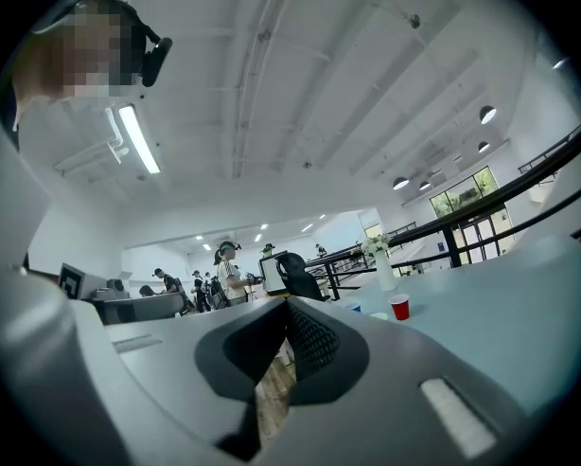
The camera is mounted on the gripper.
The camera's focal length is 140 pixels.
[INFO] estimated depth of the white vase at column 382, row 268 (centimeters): 73.1
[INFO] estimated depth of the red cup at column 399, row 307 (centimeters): 39.6
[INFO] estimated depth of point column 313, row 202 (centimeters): 397.0
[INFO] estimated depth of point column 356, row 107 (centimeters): 230.9
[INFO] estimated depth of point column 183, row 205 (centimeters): 280.1
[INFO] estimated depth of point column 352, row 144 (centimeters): 344.7
